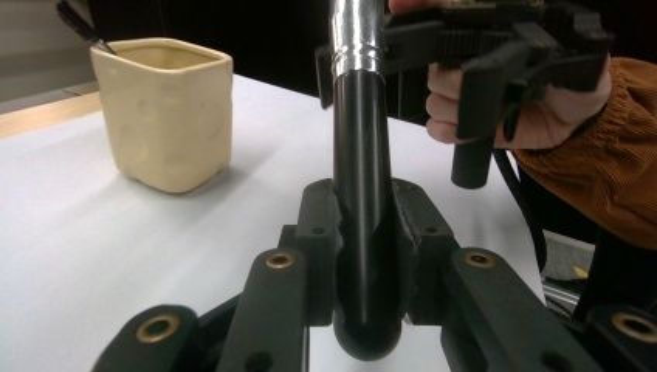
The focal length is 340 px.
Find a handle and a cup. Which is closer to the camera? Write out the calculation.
Handle: pixel (360, 192), depth ≈ 8.7 cm
Cup: pixel (166, 112), depth ≈ 24.3 cm
Comparison: 8.7 < 24.3
Closer: handle
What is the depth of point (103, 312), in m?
0.191
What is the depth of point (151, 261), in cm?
22.7
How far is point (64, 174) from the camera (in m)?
0.287
